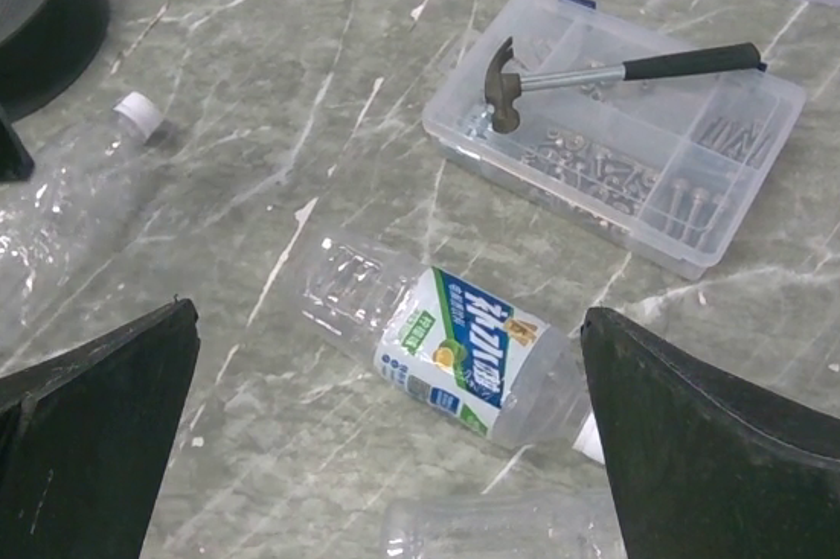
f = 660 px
To keep the cap near (136,108) from colliding with the bottle near (477,360), which sideways direction in the image should it not be moved, right or left?
Right

Where would you grab the cap near (136,108), its left or right side, to pull it in toward the middle of the image?
Right

Switching this landscape shot to portrait by rotating it 90 degrees to the left, is the small hammer near (734,57) below or above the bottle near (477,360)?
Above

If a cord tied at the lens exactly reached the bottle near (477,360), would it be too short for the cap near (136,108)?
Yes

